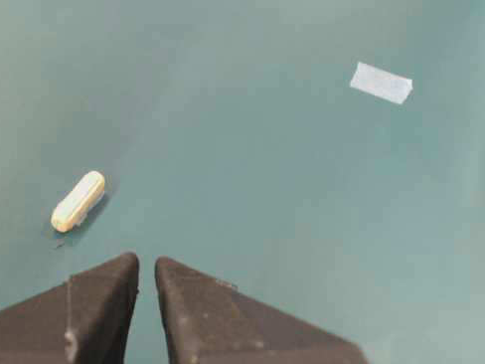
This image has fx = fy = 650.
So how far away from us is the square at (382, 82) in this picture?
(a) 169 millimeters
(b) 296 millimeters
(b)
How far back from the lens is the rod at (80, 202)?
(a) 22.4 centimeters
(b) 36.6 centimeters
(a)
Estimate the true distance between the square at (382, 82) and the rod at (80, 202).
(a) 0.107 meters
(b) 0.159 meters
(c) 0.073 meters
(b)
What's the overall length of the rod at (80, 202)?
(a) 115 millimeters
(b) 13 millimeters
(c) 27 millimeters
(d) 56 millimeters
(c)
